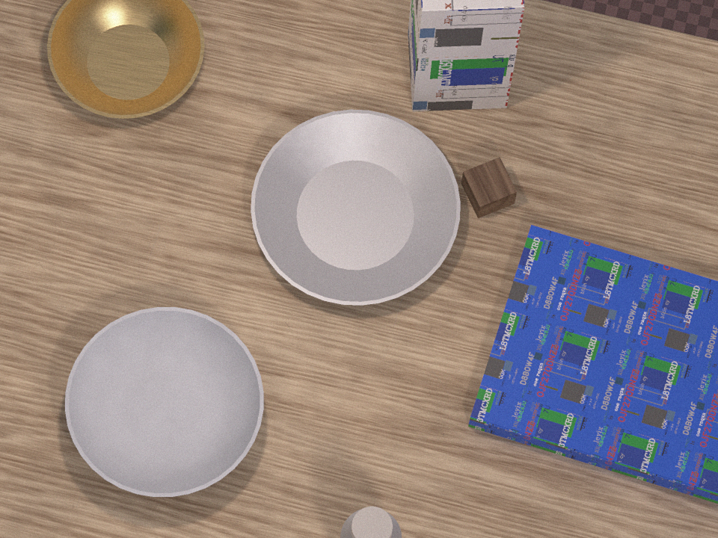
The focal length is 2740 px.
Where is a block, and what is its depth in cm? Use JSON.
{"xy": [488, 187], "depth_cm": 218.6}
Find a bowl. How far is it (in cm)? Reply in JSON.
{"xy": [126, 54], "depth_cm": 224.4}
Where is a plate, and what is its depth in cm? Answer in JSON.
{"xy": [355, 207], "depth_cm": 220.2}
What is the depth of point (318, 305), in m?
2.18
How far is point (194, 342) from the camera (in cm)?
215.1
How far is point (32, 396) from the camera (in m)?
2.15
